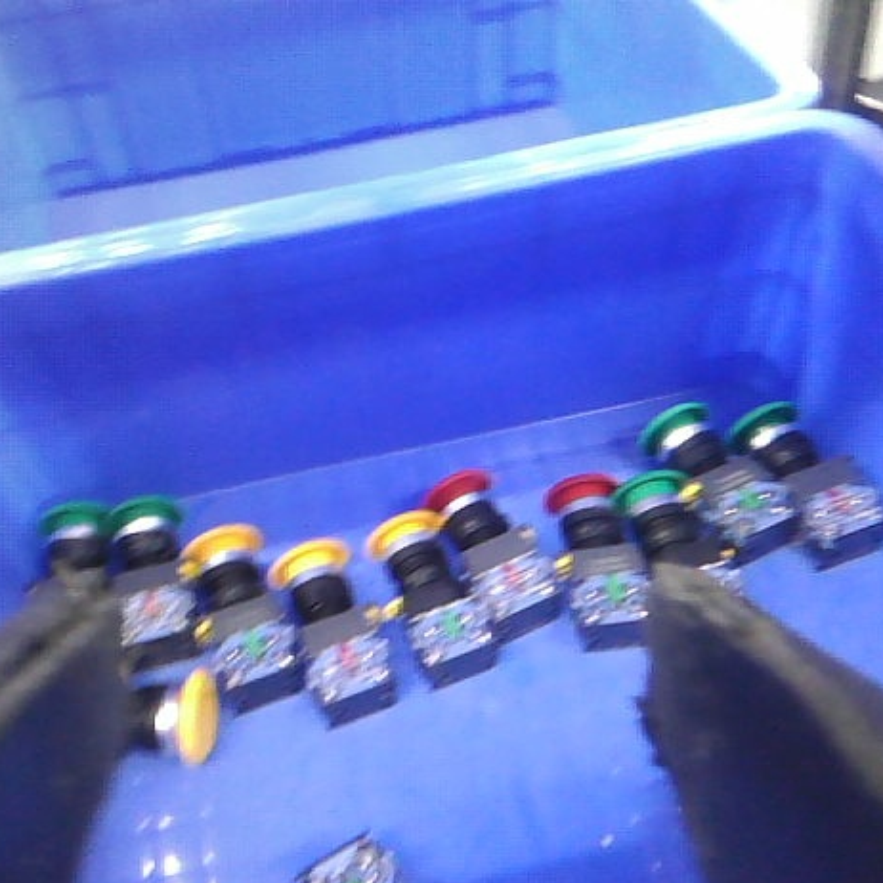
teleop check: sideways distance from claw to the box at (289,381), in m? No need to be exact.
Answer:
left 0.04 metres
how far in front of the tool tip is the box at (289,381), along the approach
In m, please. No need to be exact.
Answer:
0.33 metres
